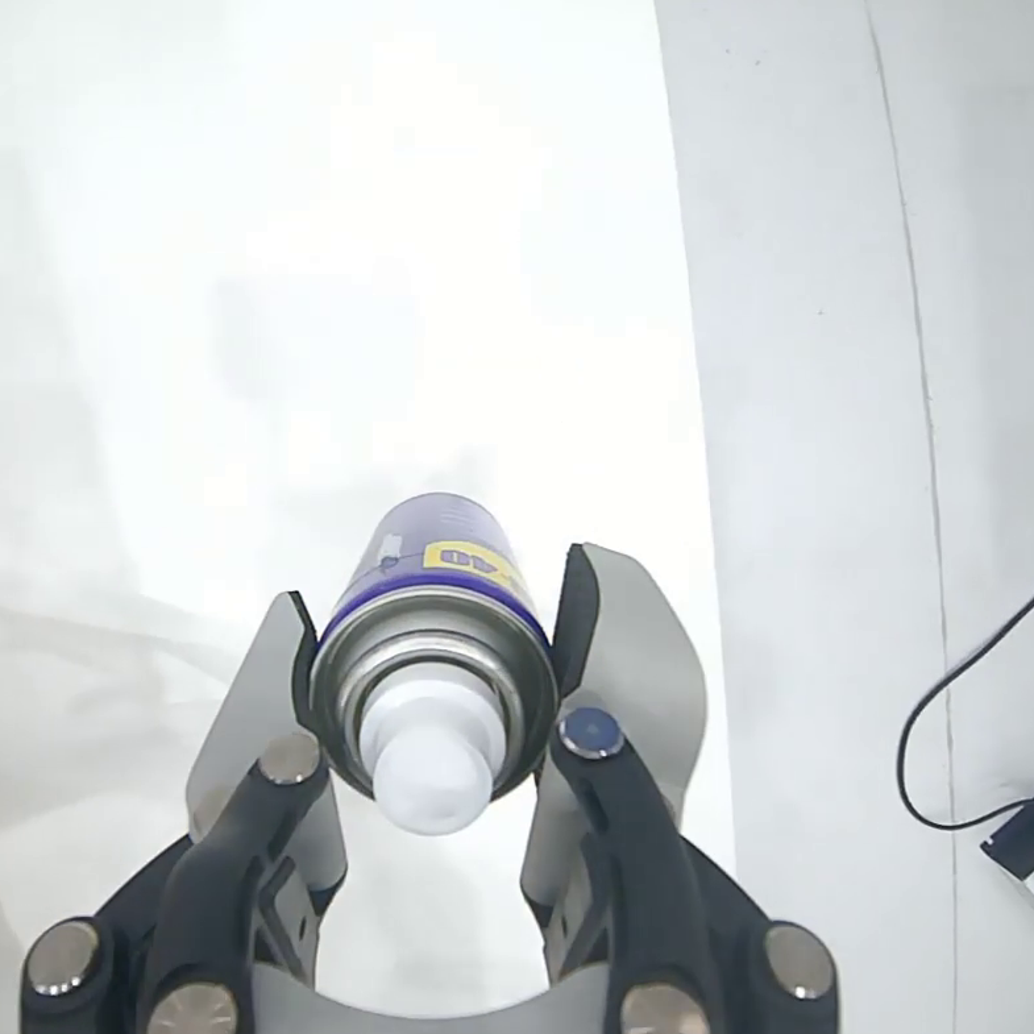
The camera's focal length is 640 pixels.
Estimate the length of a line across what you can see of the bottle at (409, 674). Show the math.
Actual span ≈ 3.5 cm
Opposite edges: (313, 713), (538, 622)
Span in pixels = √((538 - 313)² + (713 - 622)²) = 243 px
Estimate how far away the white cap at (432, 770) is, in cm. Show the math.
Actual span ≈ 2.2 cm
Opposite edges: (432, 663), (432, 834)
Span in pixels = 834 - 663 = 171 px
Distance = focal length × actual span / span in pixels = 640 × 2.2 / 171 = 8.2 cm
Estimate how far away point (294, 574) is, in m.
0.24
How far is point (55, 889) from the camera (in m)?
0.27
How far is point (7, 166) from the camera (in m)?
0.21
